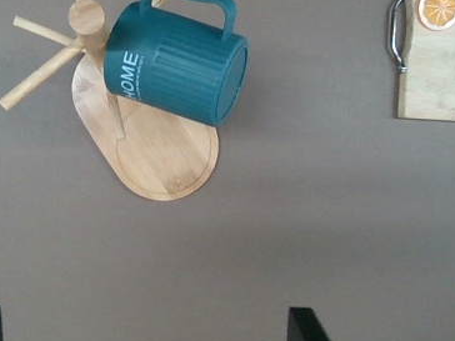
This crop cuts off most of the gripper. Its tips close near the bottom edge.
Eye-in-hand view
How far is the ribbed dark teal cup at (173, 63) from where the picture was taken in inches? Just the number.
14.4
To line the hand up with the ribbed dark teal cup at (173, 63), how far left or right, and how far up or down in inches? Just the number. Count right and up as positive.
+0.3, +4.4
